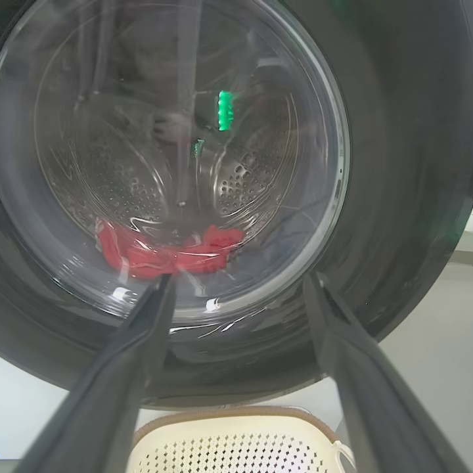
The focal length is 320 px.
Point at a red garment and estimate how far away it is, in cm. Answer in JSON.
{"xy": [200, 258], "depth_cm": 39.8}
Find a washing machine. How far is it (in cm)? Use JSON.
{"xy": [85, 145], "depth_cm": 31.8}
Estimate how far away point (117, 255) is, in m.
0.373
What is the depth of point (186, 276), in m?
0.387
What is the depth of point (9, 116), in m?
0.265
